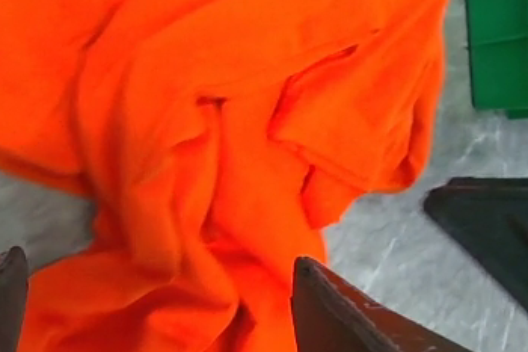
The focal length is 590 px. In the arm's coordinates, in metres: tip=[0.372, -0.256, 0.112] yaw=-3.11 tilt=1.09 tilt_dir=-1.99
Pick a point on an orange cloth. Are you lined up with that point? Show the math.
Orange cloth: at (150, 30)
Going straight down, the gripper lands at: (2, 250)
Error right in the image ≈ 0.036 m
Error up in the image ≈ 0.081 m
Image right, in the arm's axes = (cos(yaw), sin(yaw)) = (cos(-3.11), sin(-3.11)) = (-1.000, -0.032)
Image up, in the arm's axes = (-sin(yaw), cos(yaw)) = (0.032, -1.000)
Move = error right × image right + error up × image up = 0.036 × (-1.000, -0.032) + 0.081 × (0.032, -1.000) = (-0.033, -0.082) m
Target = tip + move = (0.372, -0.256) + (-0.033, -0.082) = (0.339, -0.338) m
Length of the move = √((-0.033)² + (-0.082)²) = 0.088 m
Lined up (within 0.02 m)? 0.088 ≥ 0.02, so no
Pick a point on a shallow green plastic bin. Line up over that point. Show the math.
Shallow green plastic bin: at (512, 20)
Going straight down, the gripper lands at: (2, 250)
Error right in the image ≈ 0.350 m
Error up in the image ≈ 0.156 m
Image right, in the arm's axes = (cos(yaw), sin(yaw)) = (cos(-3.11), sin(-3.11)) = (-1.000, -0.032)
Image up, in the arm's axes = (-sin(yaw), cos(yaw)) = (0.032, -1.000)
Move = error right × image right + error up × image up = 0.350 × (-1.000, -0.032) + 0.156 × (0.032, -1.000) = (-0.345, -0.167) m
Target = tip + move = (0.372, -0.256) + (-0.345, -0.167) = (0.027, -0.423) m
Length of the move = √((-0.345)² + (-0.167)²) = 0.383 m
Lined up before moving (within 0.02 m)? 0.383 ≥ 0.02, so no
